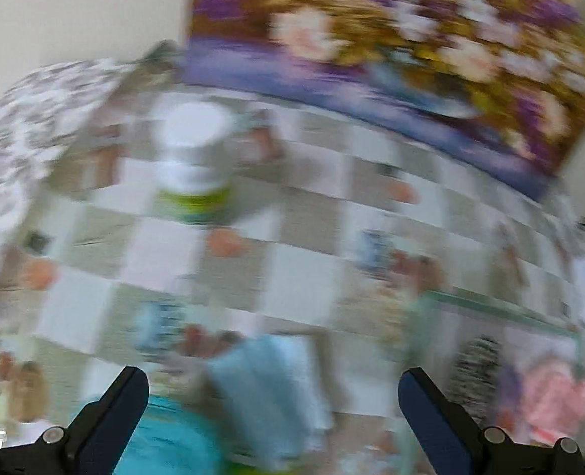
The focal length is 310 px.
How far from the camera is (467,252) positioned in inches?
12.44

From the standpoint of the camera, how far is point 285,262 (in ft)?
0.89

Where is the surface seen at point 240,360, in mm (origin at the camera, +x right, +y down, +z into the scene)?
(-37, 87, 205)

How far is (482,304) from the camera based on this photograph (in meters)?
0.26

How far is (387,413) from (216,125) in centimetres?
25.8

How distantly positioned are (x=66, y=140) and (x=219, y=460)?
0.39m

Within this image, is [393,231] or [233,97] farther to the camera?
[233,97]

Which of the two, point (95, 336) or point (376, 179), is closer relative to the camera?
point (95, 336)

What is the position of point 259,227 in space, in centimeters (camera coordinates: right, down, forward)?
(-3.0, -0.9, 28.3)

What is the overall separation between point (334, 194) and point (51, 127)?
38.6 cm

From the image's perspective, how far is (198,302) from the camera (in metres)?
0.24

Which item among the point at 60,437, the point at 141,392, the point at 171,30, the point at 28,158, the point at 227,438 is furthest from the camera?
the point at 171,30

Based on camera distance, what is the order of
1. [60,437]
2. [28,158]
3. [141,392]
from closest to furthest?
[60,437] < [141,392] < [28,158]

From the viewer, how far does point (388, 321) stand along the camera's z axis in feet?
0.85

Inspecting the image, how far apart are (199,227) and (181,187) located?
0.06 meters

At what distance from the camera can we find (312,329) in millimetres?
245

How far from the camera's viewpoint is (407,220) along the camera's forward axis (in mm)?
319

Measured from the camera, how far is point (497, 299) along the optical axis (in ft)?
0.97

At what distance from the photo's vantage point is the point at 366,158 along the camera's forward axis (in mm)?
354

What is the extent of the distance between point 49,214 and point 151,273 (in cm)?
13.1

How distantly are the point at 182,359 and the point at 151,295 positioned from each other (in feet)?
0.20

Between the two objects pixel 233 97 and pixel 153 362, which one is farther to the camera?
pixel 233 97

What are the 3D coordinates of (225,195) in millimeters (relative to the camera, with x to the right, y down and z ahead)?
(-54, -35, 247)
